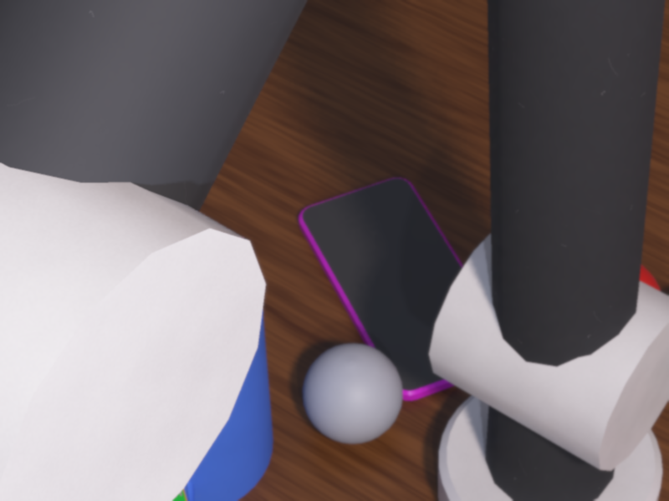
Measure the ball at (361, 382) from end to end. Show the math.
Real size: about 5.2 cm
Edge pixels: (321, 431), (384, 355)
Apparent size = sqrt((384 - 321)^2 + (431 - 355)^2) = 99 px
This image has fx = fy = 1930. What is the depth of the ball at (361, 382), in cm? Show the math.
Distance from the camera = focal length * real size / apparent size = 1930 * 5.2 / 99 = 101.4 cm
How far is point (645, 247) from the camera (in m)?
1.136
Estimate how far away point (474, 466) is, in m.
0.997
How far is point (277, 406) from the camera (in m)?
1.068
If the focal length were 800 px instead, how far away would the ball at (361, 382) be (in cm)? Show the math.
Distance from the camera = focal length * real size / apparent size = 800 * 5.2 / 99 = 42.0 cm
